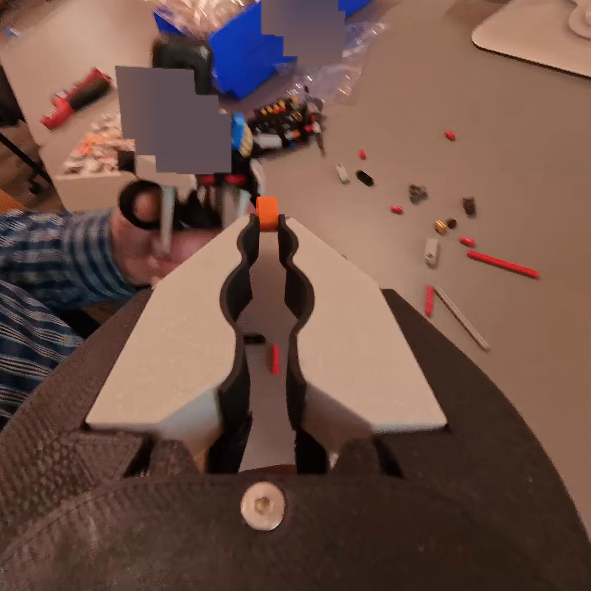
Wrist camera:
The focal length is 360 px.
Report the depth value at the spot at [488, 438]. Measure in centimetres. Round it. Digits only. 7
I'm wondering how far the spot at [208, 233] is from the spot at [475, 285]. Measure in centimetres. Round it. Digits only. 20
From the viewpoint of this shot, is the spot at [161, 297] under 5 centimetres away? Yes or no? no
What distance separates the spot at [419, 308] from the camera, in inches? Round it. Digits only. 12
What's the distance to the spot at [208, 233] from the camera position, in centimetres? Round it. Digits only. 24
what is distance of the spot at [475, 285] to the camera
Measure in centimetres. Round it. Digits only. 29
